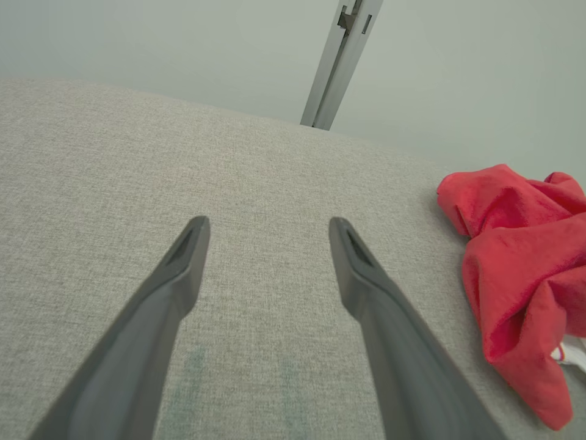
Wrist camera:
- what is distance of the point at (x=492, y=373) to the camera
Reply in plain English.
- The point at (x=492, y=373) has a depth from the camera of 7.7 inches.
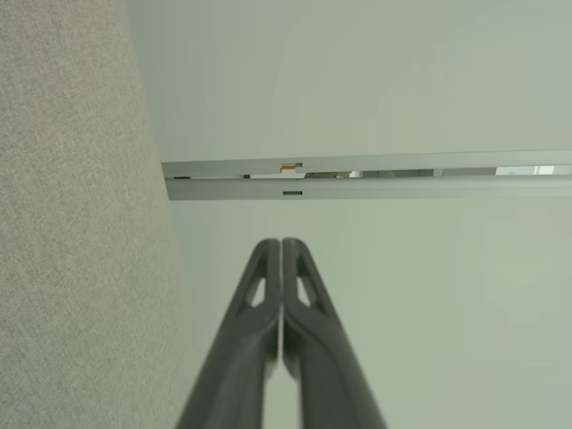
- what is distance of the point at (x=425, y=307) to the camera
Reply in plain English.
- The point at (x=425, y=307) has a depth from the camera of 33.5 inches.
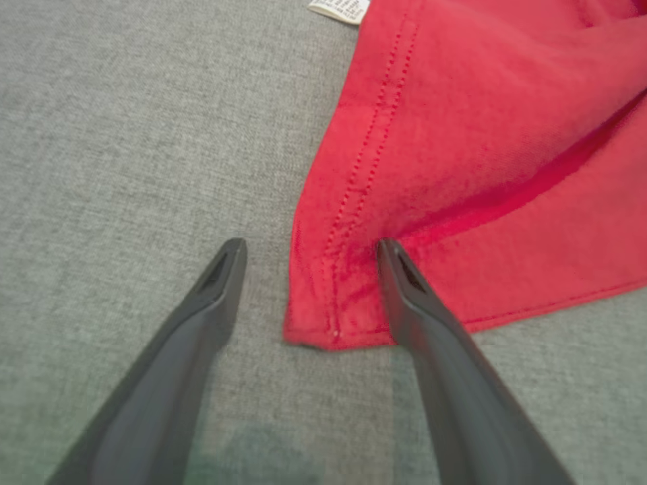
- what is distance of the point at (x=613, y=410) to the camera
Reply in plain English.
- The point at (x=613, y=410) has a depth from the camera of 4.0 inches.
